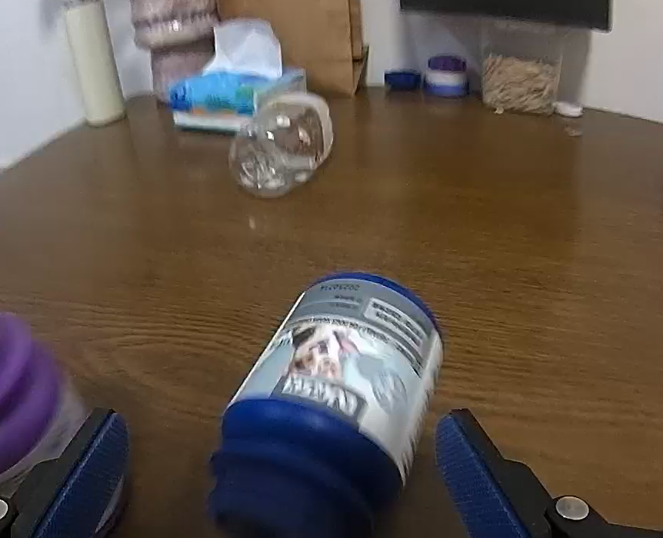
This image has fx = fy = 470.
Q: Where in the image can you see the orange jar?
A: Orange jar not found
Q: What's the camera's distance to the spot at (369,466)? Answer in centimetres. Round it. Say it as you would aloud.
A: Twelve centimetres
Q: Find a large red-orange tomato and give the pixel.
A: Large red-orange tomato not visible
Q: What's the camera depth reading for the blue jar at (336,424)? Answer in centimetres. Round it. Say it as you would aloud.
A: Twelve centimetres
